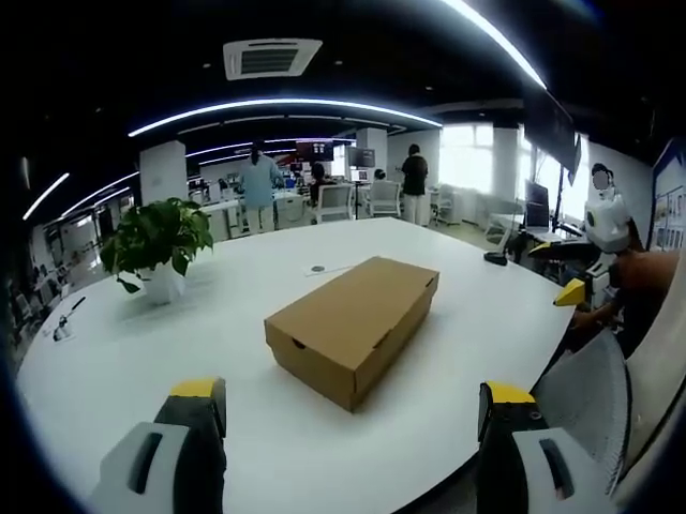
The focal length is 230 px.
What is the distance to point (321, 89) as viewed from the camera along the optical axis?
2.881 meters

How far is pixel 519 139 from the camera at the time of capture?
276.0 centimetres

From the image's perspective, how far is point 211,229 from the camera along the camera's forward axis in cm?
261.6

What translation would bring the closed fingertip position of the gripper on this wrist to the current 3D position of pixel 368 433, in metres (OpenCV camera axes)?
(0.020, 0.141, 0.110)

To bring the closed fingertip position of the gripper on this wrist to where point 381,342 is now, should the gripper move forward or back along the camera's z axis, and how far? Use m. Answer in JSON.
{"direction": "forward", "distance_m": 0.134}

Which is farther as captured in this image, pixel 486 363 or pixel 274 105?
pixel 274 105

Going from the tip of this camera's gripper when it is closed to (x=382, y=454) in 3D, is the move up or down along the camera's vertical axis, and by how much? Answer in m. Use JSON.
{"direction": "down", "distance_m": 0.155}

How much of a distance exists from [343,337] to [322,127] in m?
6.459

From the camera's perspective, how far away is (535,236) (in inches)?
29.40

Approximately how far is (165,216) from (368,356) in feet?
1.803

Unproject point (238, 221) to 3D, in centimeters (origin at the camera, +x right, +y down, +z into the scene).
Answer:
(-163.5, -82.8, 283.2)

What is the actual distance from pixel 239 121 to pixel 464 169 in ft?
16.395

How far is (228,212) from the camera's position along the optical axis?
2828 millimetres

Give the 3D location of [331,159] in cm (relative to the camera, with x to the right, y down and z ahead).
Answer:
(-33.5, -183.0, 307.4)

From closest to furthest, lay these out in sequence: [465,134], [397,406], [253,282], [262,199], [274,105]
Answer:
[397,406] < [253,282] < [262,199] < [274,105] < [465,134]

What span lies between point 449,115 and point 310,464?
5.685m

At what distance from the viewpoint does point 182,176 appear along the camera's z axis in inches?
152.50

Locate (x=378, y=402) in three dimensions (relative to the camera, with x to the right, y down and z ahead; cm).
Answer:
(3.5, 16.9, 27.8)

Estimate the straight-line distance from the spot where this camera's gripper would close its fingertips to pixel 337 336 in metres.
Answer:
0.143

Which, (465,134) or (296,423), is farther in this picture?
(465,134)

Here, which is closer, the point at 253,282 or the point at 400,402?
the point at 400,402

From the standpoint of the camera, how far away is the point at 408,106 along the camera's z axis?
3.616 m

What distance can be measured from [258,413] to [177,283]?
48.2 cm

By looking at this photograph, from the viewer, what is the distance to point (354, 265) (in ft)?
2.285

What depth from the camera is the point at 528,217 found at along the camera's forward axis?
79.8 centimetres

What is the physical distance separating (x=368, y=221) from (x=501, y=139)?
161.63 inches

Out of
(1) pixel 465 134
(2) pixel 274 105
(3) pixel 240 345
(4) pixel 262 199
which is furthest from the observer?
(1) pixel 465 134
